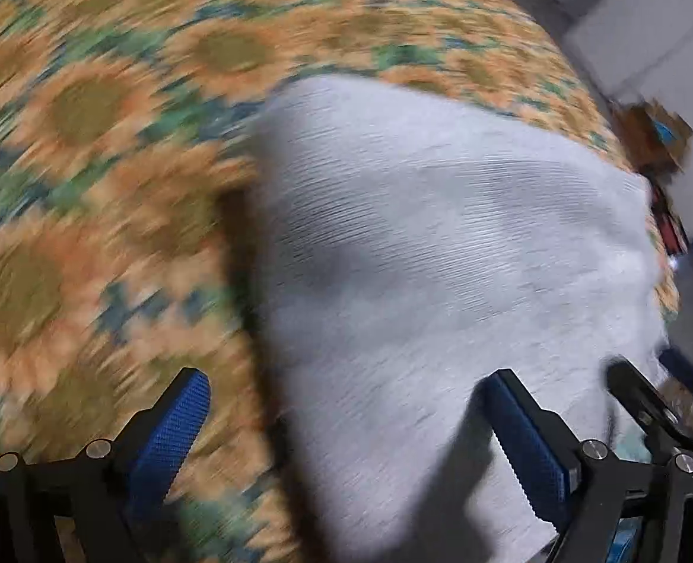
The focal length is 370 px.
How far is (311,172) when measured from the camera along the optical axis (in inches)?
4.33

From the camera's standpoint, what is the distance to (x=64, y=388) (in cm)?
10.5

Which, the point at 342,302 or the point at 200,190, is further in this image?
the point at 200,190

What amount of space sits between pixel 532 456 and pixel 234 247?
13.3 cm

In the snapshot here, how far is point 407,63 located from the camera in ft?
0.83

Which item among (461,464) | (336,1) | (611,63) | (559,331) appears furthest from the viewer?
(611,63)

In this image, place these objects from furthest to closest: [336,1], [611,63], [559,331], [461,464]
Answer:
1. [611,63]
2. [336,1]
3. [559,331]
4. [461,464]

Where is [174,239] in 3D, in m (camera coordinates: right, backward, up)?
(-0.071, -0.140, 0.017)

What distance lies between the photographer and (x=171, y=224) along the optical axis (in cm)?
14.1

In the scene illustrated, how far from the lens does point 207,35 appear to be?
0.18m

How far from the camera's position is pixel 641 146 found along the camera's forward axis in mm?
1942

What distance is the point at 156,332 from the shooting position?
0.13 m

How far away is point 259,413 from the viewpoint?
0.439 feet

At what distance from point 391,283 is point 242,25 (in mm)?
211

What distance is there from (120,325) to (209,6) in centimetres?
22.4

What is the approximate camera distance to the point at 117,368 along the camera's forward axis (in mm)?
116

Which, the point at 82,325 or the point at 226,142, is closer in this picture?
the point at 82,325

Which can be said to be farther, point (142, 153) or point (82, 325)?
point (142, 153)

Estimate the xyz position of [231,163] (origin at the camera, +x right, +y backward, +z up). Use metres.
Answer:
(-0.055, -0.163, 0.056)

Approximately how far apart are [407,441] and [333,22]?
0.28 m

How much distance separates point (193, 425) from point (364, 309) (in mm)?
63

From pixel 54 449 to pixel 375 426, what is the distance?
0.399 feet

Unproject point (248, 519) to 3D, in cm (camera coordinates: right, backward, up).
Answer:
(-3.7, -11.6, -9.1)
